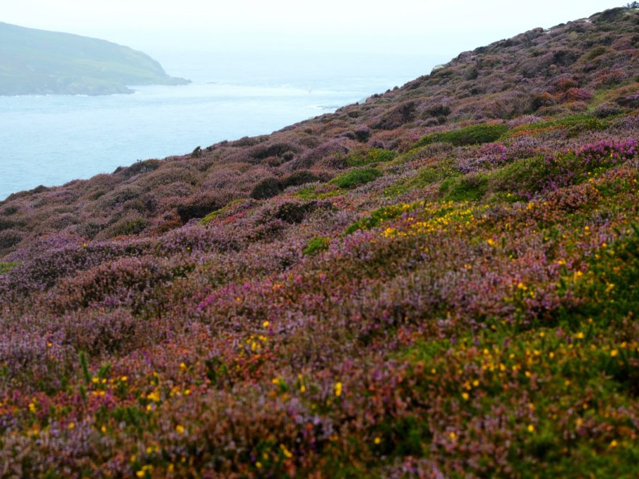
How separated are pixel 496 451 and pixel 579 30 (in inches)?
2438

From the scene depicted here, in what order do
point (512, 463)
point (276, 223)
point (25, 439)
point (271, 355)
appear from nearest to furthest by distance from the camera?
point (512, 463), point (25, 439), point (271, 355), point (276, 223)

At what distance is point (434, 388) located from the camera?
420 centimetres

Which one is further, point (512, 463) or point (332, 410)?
point (332, 410)

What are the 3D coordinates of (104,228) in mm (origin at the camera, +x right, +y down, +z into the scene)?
(-10885, -571, 22566)

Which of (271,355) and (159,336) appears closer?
(271,355)

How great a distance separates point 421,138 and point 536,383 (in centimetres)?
2067

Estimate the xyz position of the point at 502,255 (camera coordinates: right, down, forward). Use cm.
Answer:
(284, 25, 677)

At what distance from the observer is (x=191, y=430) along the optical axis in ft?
13.2

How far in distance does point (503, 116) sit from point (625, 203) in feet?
70.9

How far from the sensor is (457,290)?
19.1 feet

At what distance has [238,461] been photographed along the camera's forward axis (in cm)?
372

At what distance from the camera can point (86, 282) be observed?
9.79 meters

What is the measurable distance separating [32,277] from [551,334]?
12.5 m

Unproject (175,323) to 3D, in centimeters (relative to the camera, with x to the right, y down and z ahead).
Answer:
(-242, 141, 742)

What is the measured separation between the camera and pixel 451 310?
5564mm

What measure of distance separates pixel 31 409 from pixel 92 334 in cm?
255

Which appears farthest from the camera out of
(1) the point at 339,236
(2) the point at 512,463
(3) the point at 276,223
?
(3) the point at 276,223

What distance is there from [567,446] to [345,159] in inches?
862

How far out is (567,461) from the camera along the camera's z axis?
324cm

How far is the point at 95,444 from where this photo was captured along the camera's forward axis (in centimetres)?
401

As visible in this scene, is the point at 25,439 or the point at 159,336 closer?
the point at 25,439

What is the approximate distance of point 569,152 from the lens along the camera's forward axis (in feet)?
35.1
